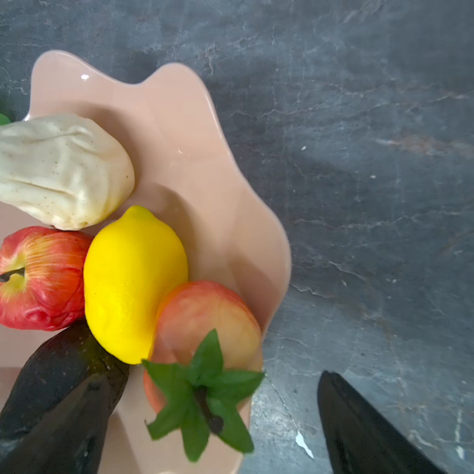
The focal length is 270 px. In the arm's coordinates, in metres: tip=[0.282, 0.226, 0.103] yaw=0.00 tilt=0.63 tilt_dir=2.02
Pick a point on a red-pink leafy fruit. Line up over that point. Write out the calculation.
Red-pink leafy fruit: at (207, 316)
Where the gripper would land: (209, 386)
Error right in the picture ≈ -0.001 m
Error up in the picture ≈ 0.022 m
Picture right, in the arm's axes = (cos(yaw), sin(yaw)) = (cos(0.00), sin(0.00)) = (1.000, 0.000)
Picture up, in the arm's axes = (-sin(yaw), cos(yaw)) = (0.000, 1.000)
Move = error right × picture right + error up × picture up = -0.001 × (1.000, 0.000) + 0.022 × (0.000, 1.000) = (-0.001, 0.022) m
Goal = tip + move = (0.282, 0.226) + (-0.001, 0.022) = (0.281, 0.248) m
Distance to move = √((-0.001)² + 0.022²) = 0.022 m
Lined up before the move (within 0.02 m)? 0.022 ≥ 0.02, so no
